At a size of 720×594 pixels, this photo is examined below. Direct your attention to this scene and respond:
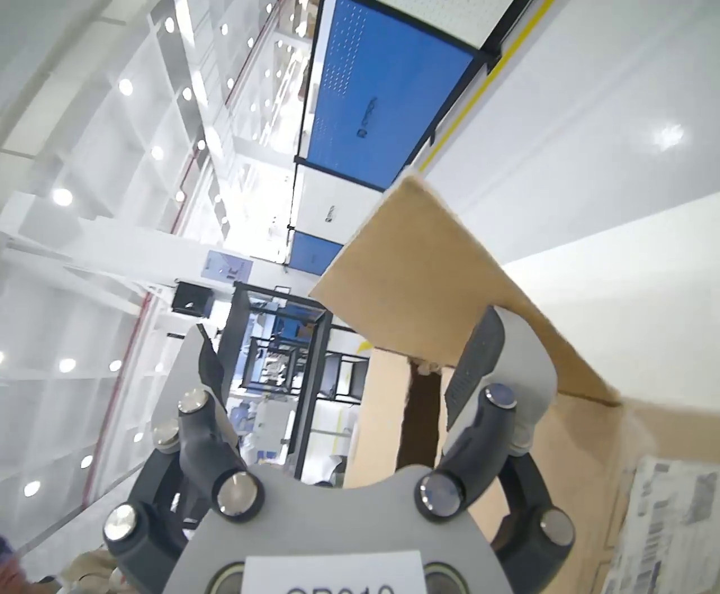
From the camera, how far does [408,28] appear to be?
61.85 inches

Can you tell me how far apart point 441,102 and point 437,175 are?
0.549 meters

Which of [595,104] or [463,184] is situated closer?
[595,104]

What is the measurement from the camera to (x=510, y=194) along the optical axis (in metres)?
1.297

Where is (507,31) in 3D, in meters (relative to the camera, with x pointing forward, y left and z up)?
(1.474, -0.980, 1.678)

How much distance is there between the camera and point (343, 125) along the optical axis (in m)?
2.363

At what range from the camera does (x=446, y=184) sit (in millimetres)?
1977

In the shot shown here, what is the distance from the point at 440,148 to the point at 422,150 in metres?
0.420

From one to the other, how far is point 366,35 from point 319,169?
1.372 meters

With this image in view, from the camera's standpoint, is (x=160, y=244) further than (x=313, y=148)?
Yes

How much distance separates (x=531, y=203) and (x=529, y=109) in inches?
21.87

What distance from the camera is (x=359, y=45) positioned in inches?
67.84

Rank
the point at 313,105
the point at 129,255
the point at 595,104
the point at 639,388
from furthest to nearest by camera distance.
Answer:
the point at 129,255
the point at 313,105
the point at 595,104
the point at 639,388

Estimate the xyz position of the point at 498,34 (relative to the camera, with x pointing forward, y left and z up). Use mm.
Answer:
(1499, -933, 1676)

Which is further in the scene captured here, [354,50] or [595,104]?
[354,50]

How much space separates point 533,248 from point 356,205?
2530mm

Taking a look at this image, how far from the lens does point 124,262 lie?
3.828 m

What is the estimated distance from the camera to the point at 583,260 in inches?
11.41

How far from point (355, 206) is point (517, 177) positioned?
7.538ft

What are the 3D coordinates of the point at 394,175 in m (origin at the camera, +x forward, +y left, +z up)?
(2.864, -0.473, 1.345)

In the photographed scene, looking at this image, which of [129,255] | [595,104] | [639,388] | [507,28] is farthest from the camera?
[129,255]

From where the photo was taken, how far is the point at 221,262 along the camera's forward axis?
4.150 metres

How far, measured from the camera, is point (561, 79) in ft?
3.550
